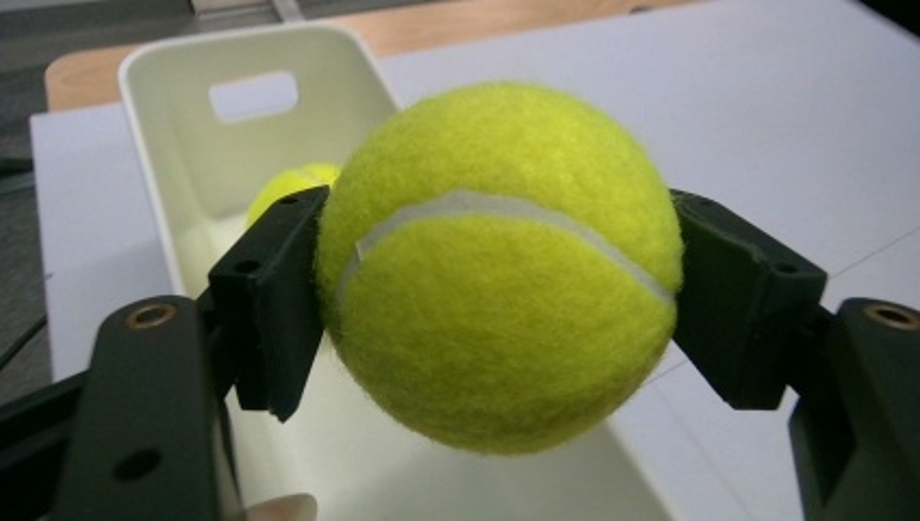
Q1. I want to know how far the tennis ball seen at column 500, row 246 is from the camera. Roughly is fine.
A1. 0.06 m

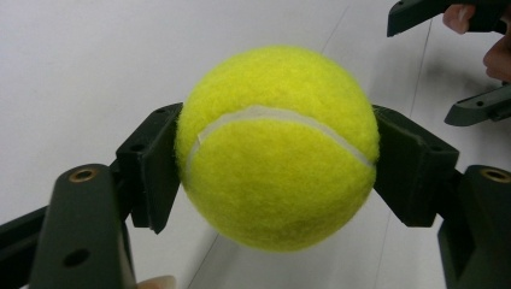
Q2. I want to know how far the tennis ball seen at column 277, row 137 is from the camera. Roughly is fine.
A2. 0.05 m

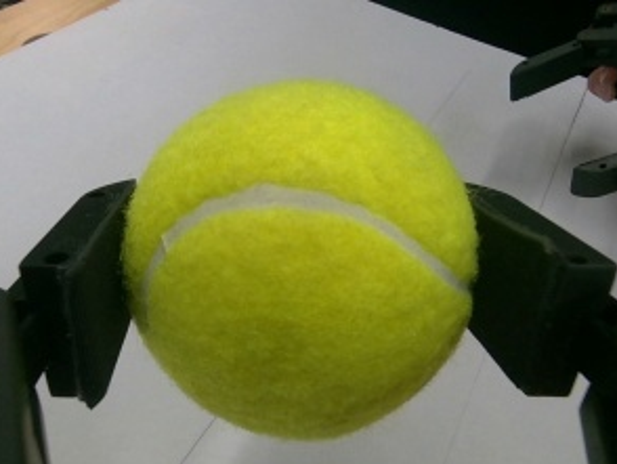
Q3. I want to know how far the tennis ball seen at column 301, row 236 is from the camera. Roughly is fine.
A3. 0.06 m

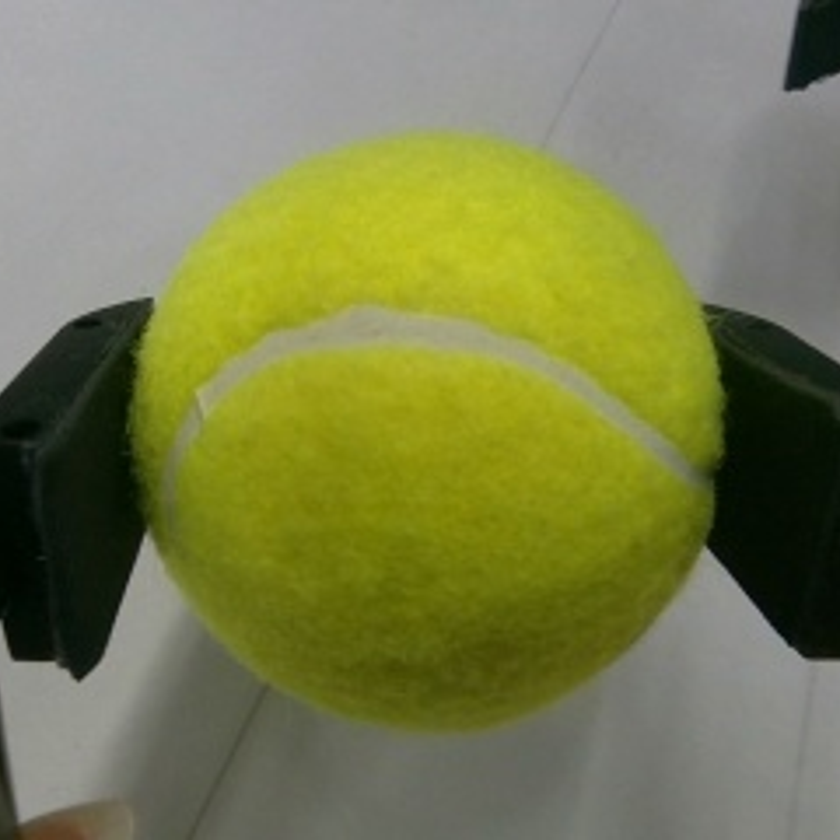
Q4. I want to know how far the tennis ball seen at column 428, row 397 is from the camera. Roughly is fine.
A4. 0.06 m

